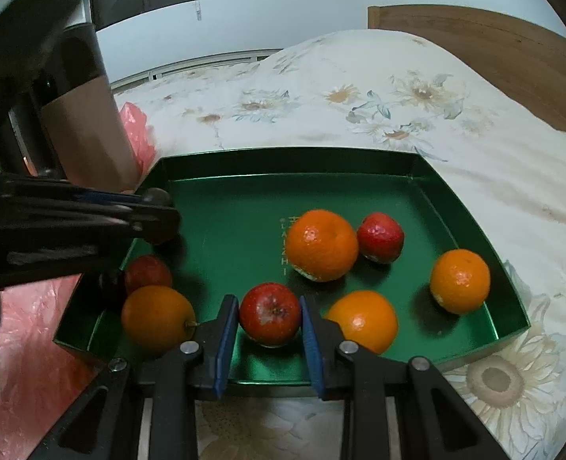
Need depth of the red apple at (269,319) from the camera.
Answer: I'd say 97 millimeters.
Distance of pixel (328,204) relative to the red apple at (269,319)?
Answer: 144 millimeters or so.
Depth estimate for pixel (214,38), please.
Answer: Approximately 1362 millimeters.
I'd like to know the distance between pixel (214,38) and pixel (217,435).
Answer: Around 2061 millimeters.
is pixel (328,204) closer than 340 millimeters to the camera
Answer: yep
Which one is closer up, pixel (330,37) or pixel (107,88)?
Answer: Pixel (107,88) is closer.
